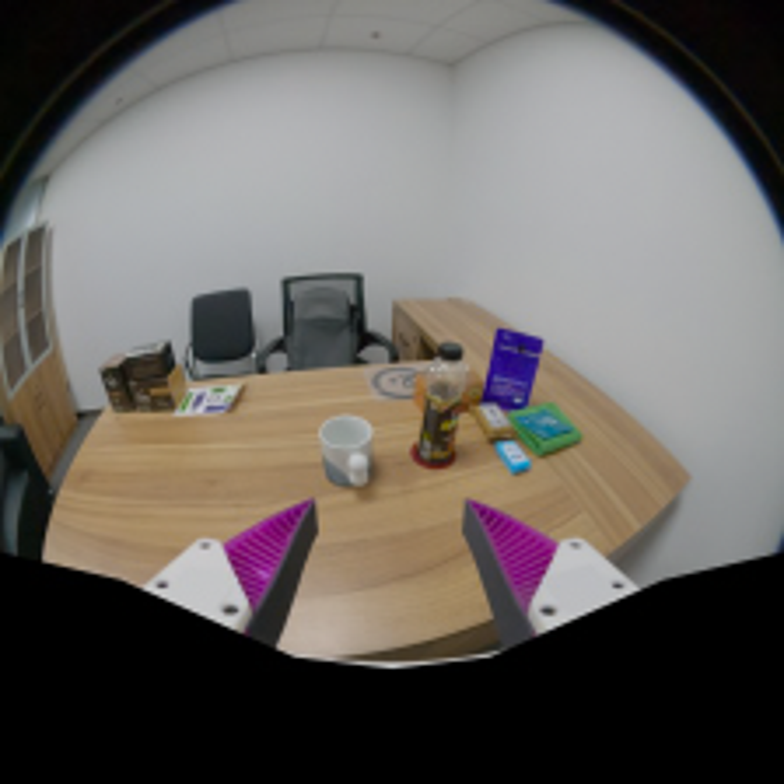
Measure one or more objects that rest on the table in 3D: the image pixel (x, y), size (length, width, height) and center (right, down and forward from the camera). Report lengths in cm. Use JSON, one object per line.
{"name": "white mug", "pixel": [344, 442], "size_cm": [11.7, 9.3, 9.2], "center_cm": [-8.2, 11.3, 51.2]}

